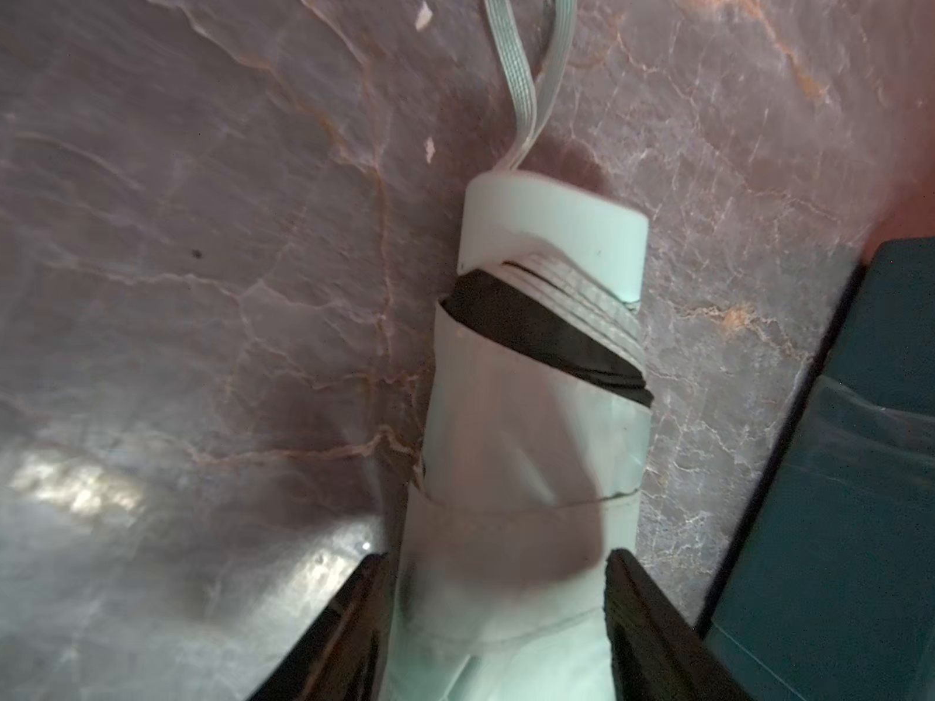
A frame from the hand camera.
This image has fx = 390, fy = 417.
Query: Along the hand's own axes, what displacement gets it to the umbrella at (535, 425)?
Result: Right: 1 centimetre, then up: 3 centimetres, then forward: 1 centimetre.
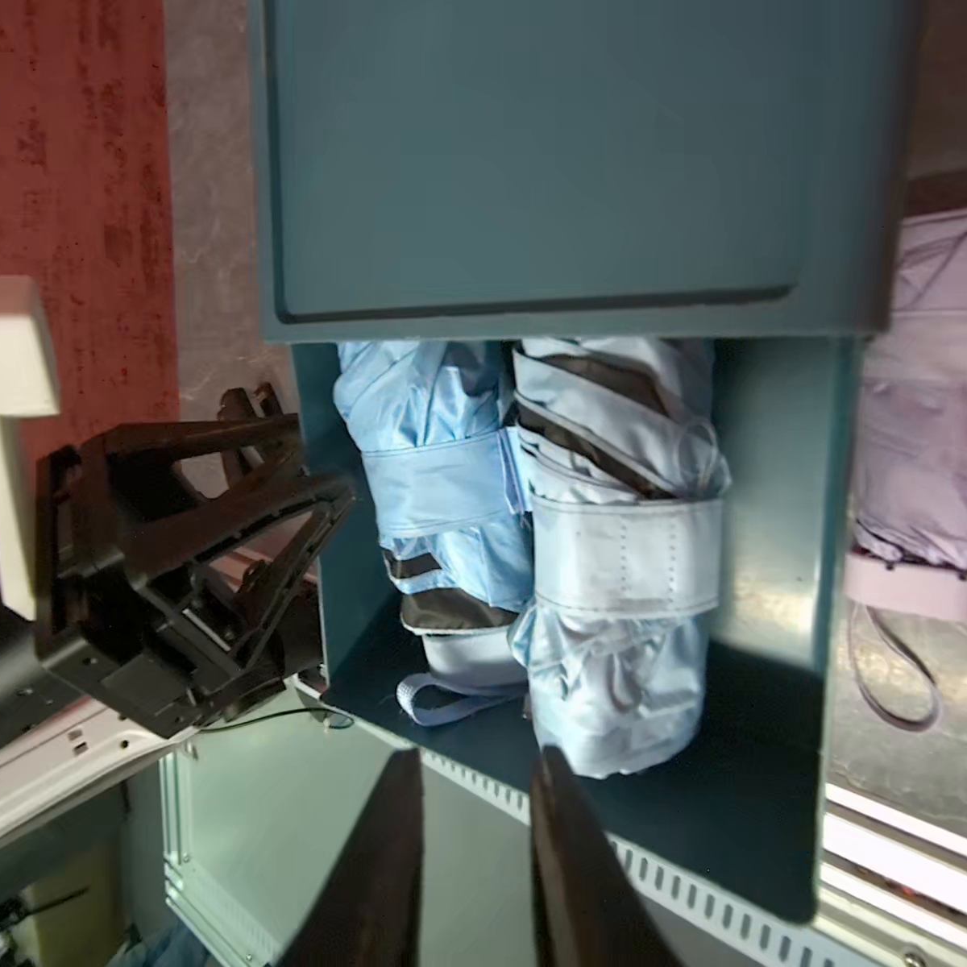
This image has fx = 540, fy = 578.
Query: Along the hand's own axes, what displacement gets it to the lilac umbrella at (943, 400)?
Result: Right: 21 centimetres, then up: 1 centimetre, then forward: 17 centimetres.
